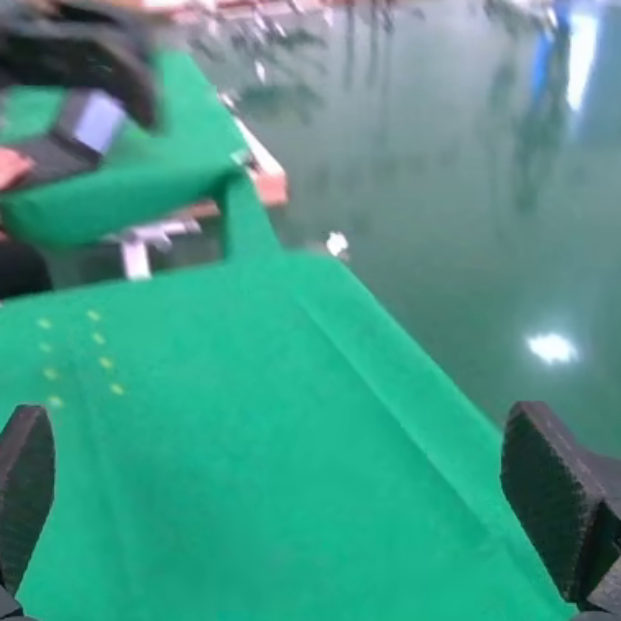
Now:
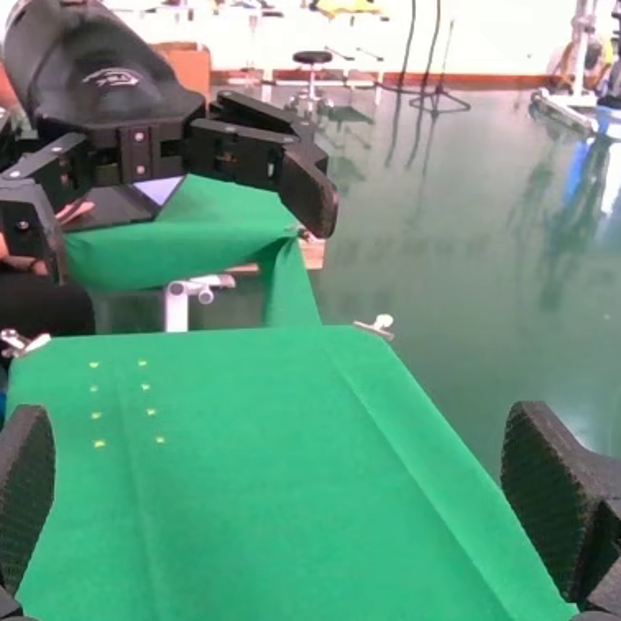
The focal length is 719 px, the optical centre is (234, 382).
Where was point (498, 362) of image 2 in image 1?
[475, 273]
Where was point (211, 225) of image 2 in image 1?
[155, 168]
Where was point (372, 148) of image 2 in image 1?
[328, 71]
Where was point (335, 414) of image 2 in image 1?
[298, 343]
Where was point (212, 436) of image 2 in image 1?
[173, 381]
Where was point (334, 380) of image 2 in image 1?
[294, 308]
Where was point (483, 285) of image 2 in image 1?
[454, 197]
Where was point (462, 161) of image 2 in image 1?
[422, 73]
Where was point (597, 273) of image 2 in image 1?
[568, 170]
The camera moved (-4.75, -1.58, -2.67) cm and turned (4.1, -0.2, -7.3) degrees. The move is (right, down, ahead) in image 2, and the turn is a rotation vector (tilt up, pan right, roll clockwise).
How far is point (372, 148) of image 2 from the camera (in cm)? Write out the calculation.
In image 1: (328, 71)
Lens distortion: small
Without the rotation = (328, 71) rotated by (-4.1, 0.2, 7.3) degrees = (363, 144)
Parallax in x = 363 − 372 = -9 px, too small to triangulate
Depth ≈ 396.1 cm
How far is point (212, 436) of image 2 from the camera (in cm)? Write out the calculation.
In image 1: (173, 381)
Lens distortion: small
Without the rotation = (173, 381) rotated by (-4.1, 0.2, 7.3) degrees = (173, 425)
Parallax in x = 173 − 212 = -39 px
Pixels from centre = 173 − 234 = -61 px
Depth = (focal length × move right − pixels from centre × move ahead) ÷ parallax = (719 × (-4.75) − (-61) × (-2.67)) ÷ (-39) = (-3415.25 − 162.87) ÷ (-39) = -3578.12 ÷ (-39) = 91.7 cm
